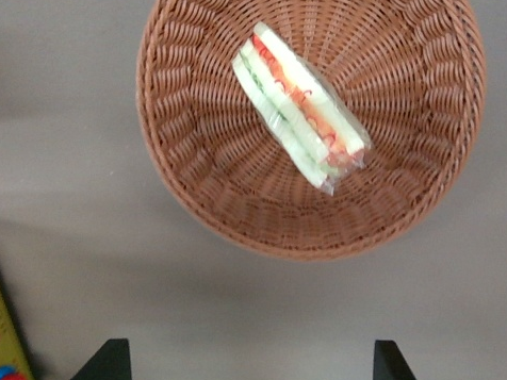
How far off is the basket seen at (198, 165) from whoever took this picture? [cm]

40.7

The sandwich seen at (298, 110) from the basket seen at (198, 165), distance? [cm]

14.1

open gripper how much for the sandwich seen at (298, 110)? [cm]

5.5

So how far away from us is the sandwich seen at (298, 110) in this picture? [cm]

30.8

